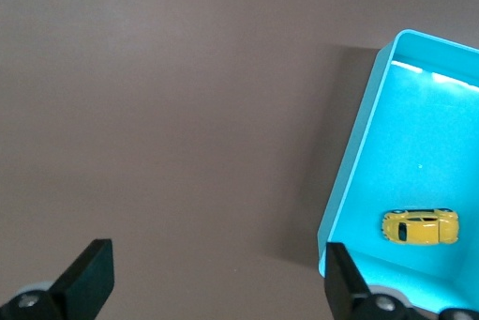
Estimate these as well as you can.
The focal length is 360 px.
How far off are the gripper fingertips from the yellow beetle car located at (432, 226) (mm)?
446
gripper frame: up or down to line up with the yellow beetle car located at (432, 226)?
down
